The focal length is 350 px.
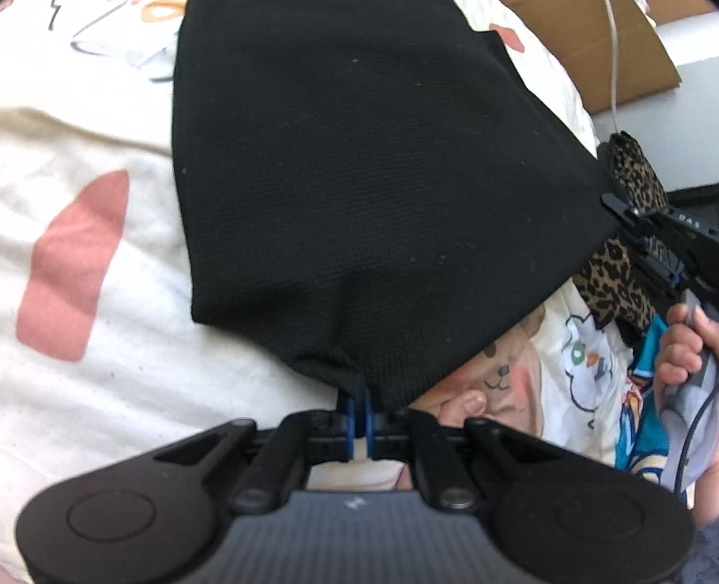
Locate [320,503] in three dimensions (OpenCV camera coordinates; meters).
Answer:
(-0.007, 0.040, 0.056)

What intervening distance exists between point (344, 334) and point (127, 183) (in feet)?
0.42

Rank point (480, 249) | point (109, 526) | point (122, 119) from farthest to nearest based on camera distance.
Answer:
point (480, 249) > point (122, 119) > point (109, 526)

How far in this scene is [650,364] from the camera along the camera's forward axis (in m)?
0.41

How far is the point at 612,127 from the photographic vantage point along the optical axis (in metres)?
0.44

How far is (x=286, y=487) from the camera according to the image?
0.201ft

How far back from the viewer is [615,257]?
34.0 cm

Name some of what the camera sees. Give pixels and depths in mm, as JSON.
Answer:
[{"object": "black garment", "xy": [382, 194], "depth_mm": 175}, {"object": "cream printed bedsheet", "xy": [77, 382], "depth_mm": 113}]

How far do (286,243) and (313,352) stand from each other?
50 mm

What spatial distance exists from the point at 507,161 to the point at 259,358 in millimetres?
207

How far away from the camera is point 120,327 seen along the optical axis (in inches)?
4.99

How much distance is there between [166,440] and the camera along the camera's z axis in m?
0.13

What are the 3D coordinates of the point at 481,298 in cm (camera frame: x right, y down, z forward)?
(7.2, 0.3, 19.5)

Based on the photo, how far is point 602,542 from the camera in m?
0.04

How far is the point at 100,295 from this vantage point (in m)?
0.12

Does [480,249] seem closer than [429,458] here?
No

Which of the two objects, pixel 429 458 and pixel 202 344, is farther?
pixel 202 344

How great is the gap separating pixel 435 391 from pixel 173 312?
6.51 inches
